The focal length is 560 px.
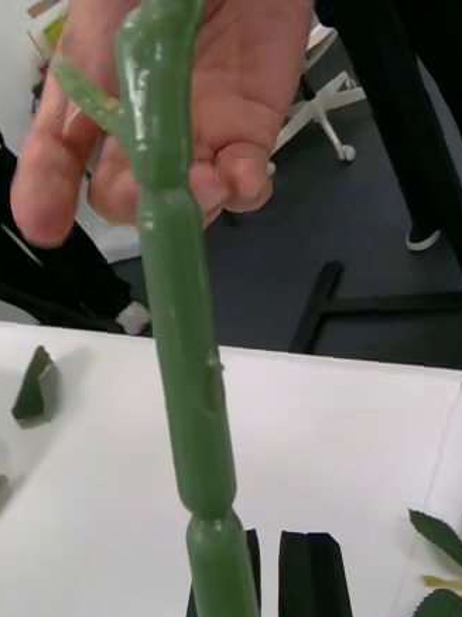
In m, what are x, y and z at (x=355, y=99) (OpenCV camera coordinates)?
(0.536, -0.900, 2.321)

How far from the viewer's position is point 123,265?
8.426 ft

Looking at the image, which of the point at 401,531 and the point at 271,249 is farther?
the point at 271,249

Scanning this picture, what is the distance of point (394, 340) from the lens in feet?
4.678

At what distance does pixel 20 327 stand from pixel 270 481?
0.570 metres

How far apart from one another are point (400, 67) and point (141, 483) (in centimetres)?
85.2

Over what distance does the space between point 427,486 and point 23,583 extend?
35.9cm

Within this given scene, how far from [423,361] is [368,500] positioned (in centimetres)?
102.2

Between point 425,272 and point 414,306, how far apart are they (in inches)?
5.75

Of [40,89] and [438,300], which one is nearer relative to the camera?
[438,300]

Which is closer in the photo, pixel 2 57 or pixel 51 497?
pixel 51 497

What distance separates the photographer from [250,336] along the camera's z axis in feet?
5.780

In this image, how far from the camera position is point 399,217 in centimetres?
175.5

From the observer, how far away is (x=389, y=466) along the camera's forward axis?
0.392 meters

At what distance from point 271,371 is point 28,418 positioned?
32.8 cm

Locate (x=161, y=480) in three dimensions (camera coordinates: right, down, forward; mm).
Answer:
(-60, 149, 499)

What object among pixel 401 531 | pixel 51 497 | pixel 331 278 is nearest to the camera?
pixel 401 531

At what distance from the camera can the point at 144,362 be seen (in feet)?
2.073

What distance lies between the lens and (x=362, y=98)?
2.328 m

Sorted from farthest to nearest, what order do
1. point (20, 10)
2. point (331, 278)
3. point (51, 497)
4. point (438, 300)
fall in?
point (20, 10)
point (331, 278)
point (438, 300)
point (51, 497)

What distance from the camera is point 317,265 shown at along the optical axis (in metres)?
1.816

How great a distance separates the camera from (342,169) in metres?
2.120

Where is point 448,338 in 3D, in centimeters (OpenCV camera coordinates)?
(53.3, 7.4, 134.1)
